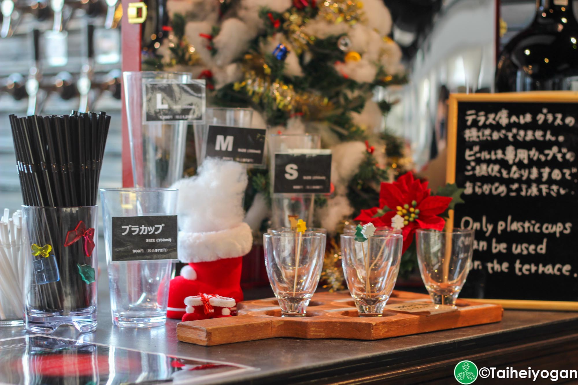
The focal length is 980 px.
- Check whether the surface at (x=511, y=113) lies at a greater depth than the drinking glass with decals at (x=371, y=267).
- Yes
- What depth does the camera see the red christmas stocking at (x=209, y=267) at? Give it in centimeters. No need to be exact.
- 104 centimeters
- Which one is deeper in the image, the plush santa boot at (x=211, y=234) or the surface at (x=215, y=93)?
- The surface at (x=215, y=93)
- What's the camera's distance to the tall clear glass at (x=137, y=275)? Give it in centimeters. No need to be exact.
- 98 centimeters
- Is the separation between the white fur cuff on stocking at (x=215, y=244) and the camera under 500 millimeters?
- No
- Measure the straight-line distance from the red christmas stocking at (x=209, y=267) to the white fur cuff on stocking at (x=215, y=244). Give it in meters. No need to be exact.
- 0.03 meters
